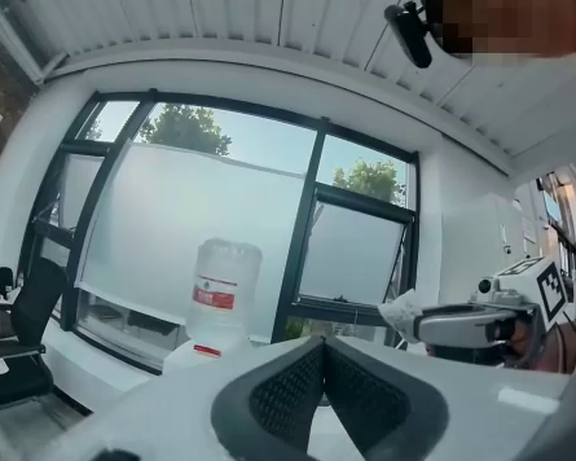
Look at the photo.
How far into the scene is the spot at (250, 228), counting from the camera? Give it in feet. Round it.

approximately 5 feet

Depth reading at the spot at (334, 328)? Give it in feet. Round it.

approximately 4 feet

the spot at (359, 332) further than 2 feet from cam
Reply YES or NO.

YES

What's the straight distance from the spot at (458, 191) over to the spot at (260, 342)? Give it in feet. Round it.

approximately 6 feet

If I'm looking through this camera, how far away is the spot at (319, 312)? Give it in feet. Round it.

approximately 4 feet

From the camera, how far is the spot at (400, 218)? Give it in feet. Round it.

approximately 5 feet

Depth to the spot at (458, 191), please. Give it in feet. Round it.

approximately 4 feet

